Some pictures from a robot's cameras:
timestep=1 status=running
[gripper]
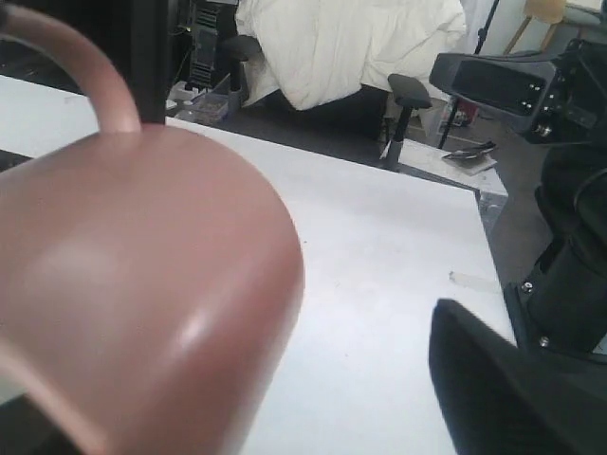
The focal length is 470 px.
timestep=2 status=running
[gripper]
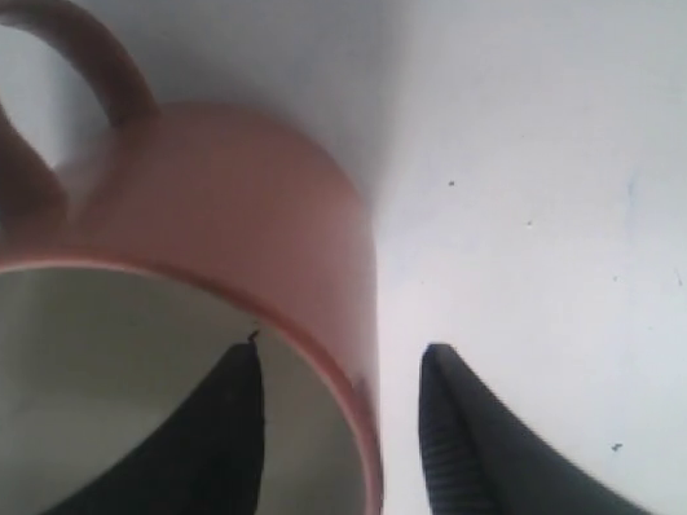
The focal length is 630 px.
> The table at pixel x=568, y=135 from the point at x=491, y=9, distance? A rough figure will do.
Close to 4 cm.
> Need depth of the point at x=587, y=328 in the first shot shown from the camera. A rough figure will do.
Around 40 cm.
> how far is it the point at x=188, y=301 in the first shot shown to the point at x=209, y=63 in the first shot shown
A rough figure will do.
My estimate is 254 cm.
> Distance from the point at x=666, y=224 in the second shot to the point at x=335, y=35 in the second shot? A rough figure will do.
approx 10 cm
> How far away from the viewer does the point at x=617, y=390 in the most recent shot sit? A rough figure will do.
Roughly 20 cm from the viewpoint.
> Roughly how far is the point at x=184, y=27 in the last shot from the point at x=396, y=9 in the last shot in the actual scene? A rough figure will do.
5 cm or so.
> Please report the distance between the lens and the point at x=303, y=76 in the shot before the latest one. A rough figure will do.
About 149 cm from the camera.
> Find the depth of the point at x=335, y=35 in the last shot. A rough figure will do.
Maybe 16 cm.
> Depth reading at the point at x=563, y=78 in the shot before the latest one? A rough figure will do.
30 cm or so.
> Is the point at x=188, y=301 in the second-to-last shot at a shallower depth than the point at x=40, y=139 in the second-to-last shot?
yes
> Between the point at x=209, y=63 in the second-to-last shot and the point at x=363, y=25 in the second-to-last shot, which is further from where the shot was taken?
the point at x=209, y=63 in the second-to-last shot
